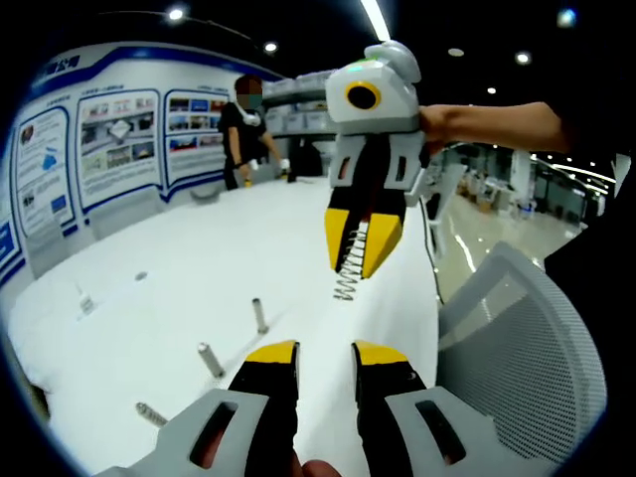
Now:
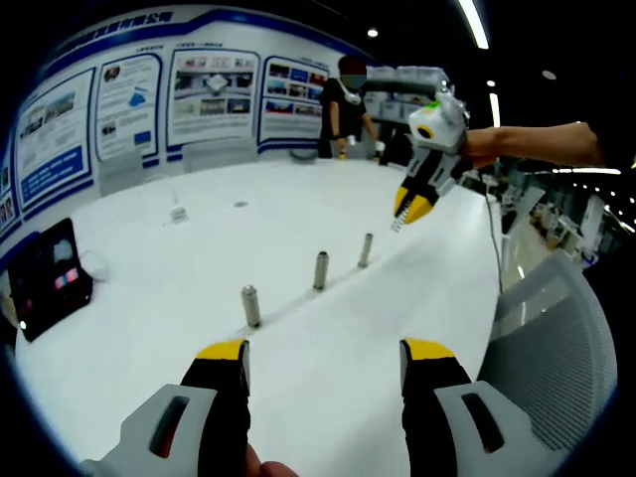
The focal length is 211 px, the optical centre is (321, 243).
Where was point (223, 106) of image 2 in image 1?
[128, 154]
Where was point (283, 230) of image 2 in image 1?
[179, 302]
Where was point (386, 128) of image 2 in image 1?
[295, 140]
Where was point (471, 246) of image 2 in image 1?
[395, 256]
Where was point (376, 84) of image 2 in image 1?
[277, 99]
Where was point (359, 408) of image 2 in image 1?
out of view
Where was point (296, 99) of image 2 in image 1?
[199, 132]
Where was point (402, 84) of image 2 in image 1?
[303, 94]
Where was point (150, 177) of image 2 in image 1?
[72, 248]
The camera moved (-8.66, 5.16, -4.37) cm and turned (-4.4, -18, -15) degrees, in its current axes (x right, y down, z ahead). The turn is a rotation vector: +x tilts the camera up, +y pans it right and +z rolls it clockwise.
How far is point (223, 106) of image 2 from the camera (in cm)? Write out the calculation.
Match in image 1: (128, 154)
Lens distortion: too large to triangulate
Depth ≈ 159.6 cm
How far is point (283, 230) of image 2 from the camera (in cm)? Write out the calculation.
Match in image 1: (179, 302)
Lens distortion: too large to triangulate
Depth ≈ 42.1 cm
